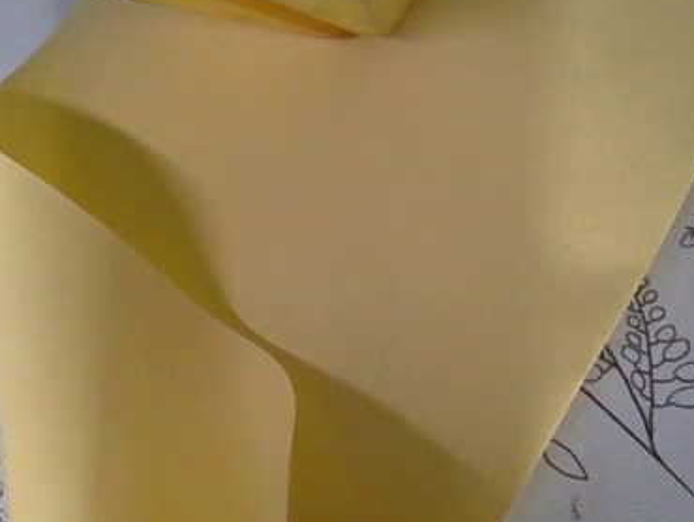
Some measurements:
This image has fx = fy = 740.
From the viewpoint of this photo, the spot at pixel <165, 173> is 10.9cm away.
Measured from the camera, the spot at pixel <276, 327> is 10.0cm away.
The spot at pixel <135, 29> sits 11.5cm from the camera.
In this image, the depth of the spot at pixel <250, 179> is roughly 10.5cm.
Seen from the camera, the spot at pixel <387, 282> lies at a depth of 9.8cm.
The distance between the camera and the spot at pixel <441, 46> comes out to 10.2cm.
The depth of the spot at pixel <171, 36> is 11.3cm.
